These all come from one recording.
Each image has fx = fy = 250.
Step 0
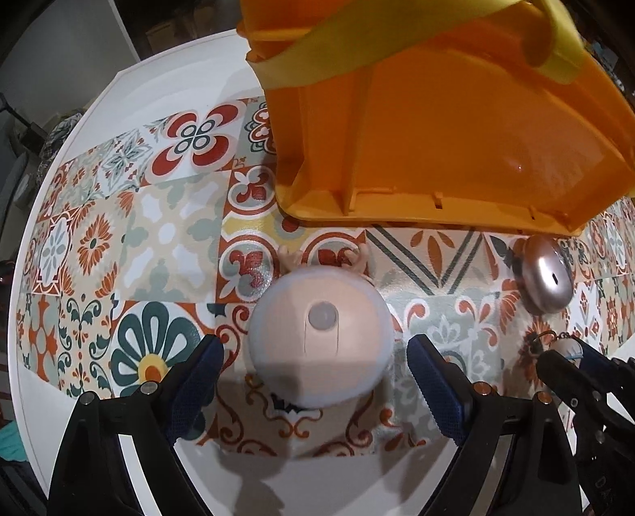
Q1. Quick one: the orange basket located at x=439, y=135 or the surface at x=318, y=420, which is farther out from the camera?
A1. surface at x=318, y=420

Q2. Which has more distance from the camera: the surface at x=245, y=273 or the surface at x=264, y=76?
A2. surface at x=245, y=273

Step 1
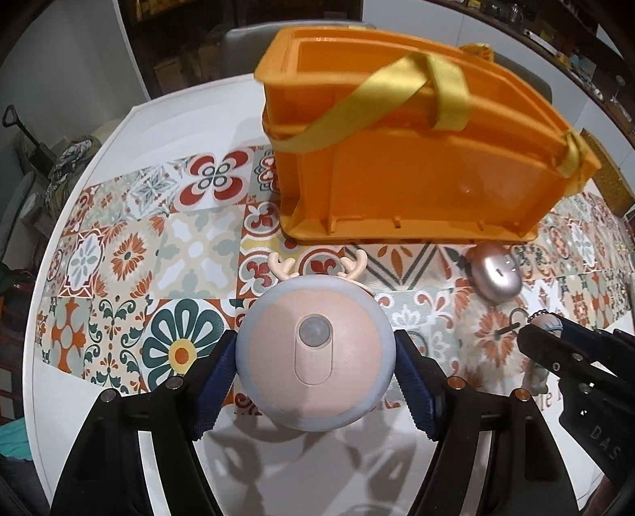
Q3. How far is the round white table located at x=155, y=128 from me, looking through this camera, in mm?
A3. 343

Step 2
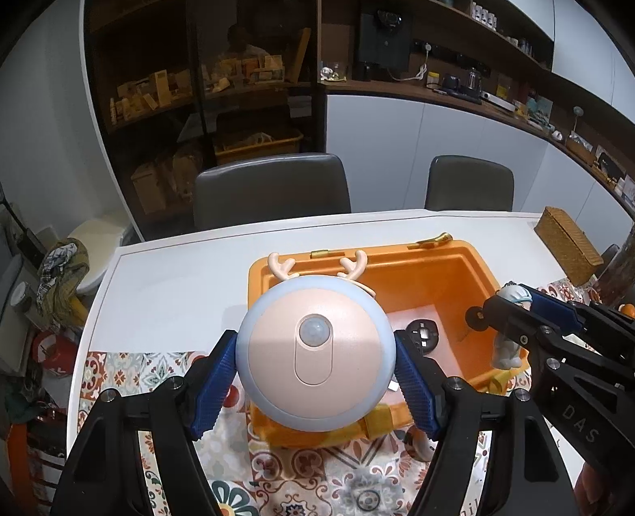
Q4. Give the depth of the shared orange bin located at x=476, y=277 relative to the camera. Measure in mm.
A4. 279

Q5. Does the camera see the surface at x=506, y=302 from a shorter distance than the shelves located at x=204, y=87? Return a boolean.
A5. true

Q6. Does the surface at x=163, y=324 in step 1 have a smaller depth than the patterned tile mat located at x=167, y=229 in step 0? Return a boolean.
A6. false

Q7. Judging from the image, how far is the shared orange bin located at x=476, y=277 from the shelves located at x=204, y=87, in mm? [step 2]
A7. 1010

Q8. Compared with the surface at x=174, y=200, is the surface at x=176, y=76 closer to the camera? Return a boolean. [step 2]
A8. true

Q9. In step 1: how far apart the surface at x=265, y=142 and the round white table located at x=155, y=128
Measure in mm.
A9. 253

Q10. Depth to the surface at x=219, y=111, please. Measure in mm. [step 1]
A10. 346

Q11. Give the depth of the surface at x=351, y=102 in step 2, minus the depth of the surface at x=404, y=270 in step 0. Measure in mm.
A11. 577

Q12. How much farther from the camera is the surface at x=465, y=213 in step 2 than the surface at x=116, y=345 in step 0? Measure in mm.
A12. 487

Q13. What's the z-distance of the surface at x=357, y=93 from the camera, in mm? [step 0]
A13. 71

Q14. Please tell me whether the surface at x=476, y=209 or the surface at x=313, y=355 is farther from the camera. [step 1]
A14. surface at x=476, y=209

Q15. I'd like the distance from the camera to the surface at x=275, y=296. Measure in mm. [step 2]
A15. 102

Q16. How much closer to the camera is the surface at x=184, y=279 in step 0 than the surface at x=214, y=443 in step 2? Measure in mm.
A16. 97

